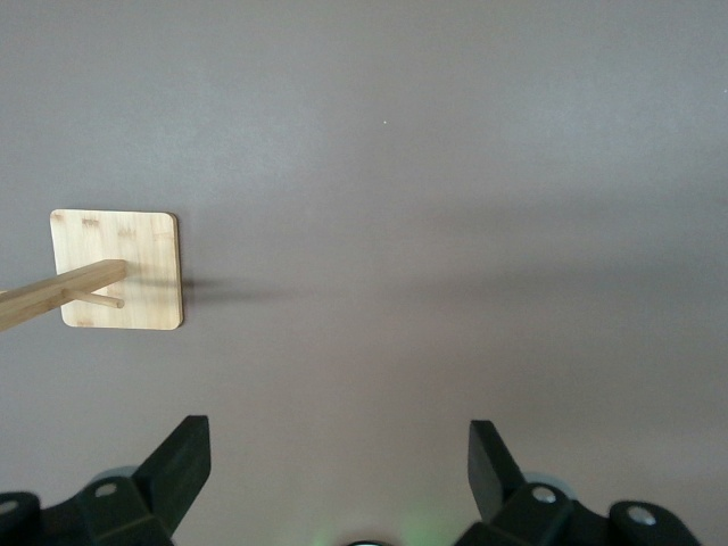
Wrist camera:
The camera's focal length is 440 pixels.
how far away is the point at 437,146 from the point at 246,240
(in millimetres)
279 mm
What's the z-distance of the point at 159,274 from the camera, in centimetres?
58.5 cm
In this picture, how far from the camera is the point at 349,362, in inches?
24.7 in
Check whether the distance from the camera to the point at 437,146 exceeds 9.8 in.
yes
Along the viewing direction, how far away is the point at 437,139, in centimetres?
56.3 cm
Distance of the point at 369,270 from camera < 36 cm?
no
